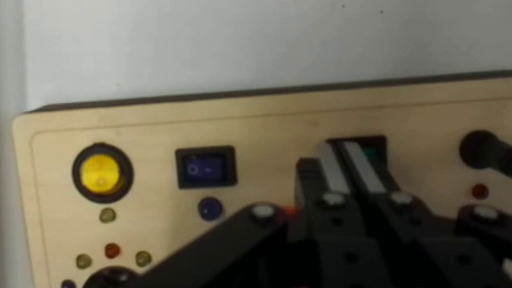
Operator: Against the blue rocker switch near (206, 169), is the dark-framed green switch near (372, 152) positioned right or left in this shot?
A) left
B) right
Robot: B)
Operator: In relation to the blue rocker switch near (206, 169), is the yellow round button near (100, 175) right or left in the image?
A) left
B) right
Robot: A)
Operator: Is the blue rocker switch near (206, 169) too wide to be grasped by fingers that can open only to 3 cm?
A) No
B) Yes
Robot: A)
